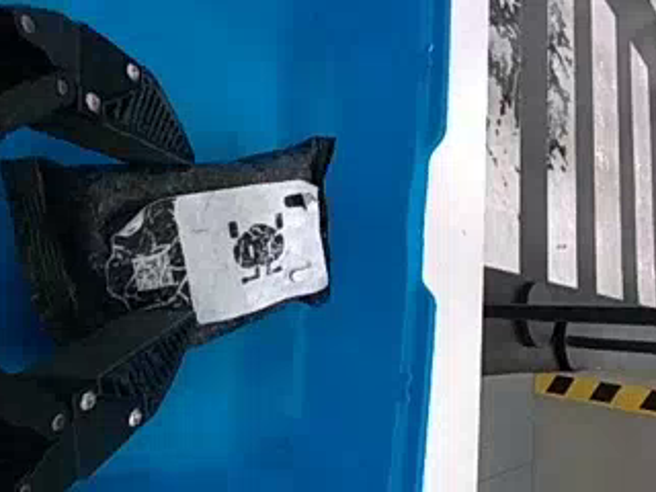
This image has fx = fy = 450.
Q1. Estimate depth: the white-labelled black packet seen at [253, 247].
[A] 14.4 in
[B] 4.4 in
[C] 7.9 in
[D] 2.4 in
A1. C

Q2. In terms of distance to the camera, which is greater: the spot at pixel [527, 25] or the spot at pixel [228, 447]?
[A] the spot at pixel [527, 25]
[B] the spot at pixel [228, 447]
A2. A

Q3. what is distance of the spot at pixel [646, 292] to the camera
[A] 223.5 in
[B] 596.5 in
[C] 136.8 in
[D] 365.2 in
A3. C

